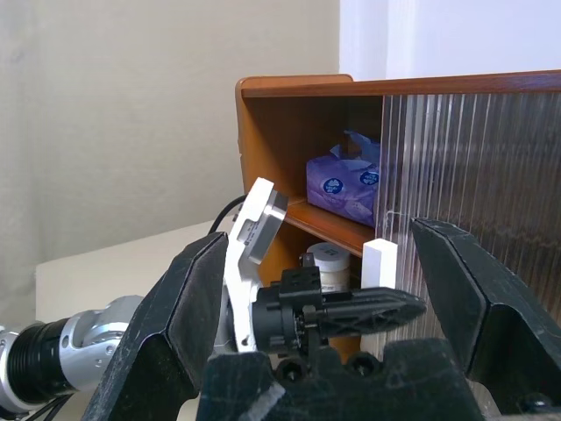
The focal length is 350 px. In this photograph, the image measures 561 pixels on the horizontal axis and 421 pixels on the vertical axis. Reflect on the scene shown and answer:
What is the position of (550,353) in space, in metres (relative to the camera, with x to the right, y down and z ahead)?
(0.046, 0.023, 0.057)

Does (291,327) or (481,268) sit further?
(291,327)

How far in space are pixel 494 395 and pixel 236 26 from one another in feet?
2.863

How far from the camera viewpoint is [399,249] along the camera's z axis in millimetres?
259

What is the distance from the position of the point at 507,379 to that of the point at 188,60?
82.6cm

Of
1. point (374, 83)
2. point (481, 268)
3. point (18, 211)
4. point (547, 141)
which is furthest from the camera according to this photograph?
point (18, 211)

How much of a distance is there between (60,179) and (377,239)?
2.256 feet

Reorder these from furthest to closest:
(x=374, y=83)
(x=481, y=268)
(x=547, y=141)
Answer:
1. (x=374, y=83)
2. (x=547, y=141)
3. (x=481, y=268)

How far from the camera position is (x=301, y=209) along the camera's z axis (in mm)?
425

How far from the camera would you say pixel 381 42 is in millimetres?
801

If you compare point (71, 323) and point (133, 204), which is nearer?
point (71, 323)

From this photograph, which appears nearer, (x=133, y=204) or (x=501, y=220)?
(x=501, y=220)

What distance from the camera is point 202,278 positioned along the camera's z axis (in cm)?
8.7

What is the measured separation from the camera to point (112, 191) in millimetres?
761

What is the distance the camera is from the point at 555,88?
0.172 m

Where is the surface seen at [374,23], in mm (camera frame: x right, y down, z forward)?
(234, -449, 805)

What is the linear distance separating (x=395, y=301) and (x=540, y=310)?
175 mm

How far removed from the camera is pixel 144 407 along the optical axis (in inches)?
2.49

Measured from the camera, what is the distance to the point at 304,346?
222 millimetres

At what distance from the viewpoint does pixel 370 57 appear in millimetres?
824

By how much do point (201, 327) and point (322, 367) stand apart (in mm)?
33

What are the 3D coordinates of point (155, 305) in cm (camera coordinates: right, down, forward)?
(-2.5, 2.0, 7.3)
